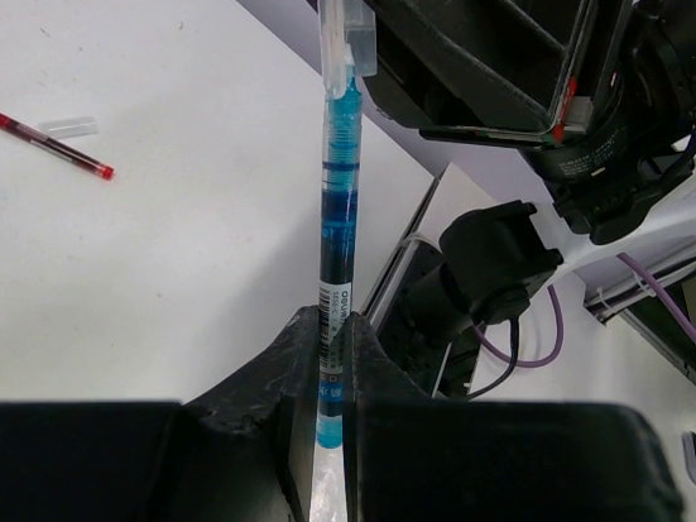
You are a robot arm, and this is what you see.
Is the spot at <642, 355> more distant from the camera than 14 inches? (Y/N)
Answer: Y.
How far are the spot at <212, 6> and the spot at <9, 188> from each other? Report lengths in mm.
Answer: ~371 millimeters
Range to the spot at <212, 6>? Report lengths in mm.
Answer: Somewhere near 599 millimeters.
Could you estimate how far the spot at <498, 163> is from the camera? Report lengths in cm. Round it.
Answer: Looks like 68 centimeters.
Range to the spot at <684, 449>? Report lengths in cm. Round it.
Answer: I'd say 65 centimeters.
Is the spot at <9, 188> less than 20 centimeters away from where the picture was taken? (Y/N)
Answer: N.
